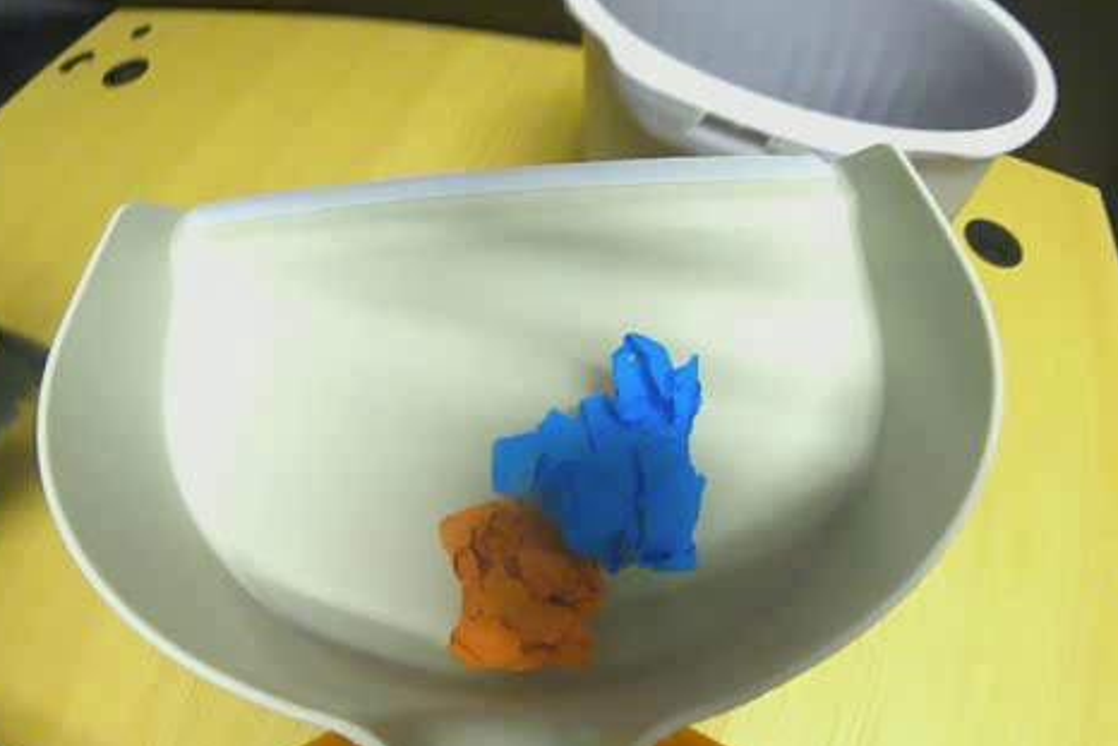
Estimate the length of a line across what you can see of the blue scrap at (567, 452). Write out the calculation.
Physical size ≈ 4.2 cm
Opposite edges: (493, 452), (689, 452)
Size in the image = 689 − 493 = 196 px
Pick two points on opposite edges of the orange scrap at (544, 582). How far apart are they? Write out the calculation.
Physical size ≈ 2.9 cm
Opposite edges: (464, 590), (605, 577)
Size in the image = √((605 − 464)² + (590 − 577)²) = 142 px
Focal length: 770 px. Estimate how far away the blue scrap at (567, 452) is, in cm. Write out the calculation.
Depth = focal length × physical size / size in the image = 770 × 4.2 / 196 = 16.5 cm
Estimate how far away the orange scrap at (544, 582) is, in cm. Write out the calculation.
Depth = focal length × physical size / size in the image = 770 × 2.9 / 142 = 15.7 cm
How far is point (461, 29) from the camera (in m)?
0.685
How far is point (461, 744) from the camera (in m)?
0.111
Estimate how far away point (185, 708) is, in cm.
35.8
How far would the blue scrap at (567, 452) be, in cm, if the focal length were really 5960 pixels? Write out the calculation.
Depth = focal length × physical size / size in the image = 5960 × 4.2 / 196 = 127.7 cm
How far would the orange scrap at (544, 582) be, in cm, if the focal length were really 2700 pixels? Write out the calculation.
Depth = focal length × physical size / size in the image = 2700 × 2.9 / 142 = 55.1 cm
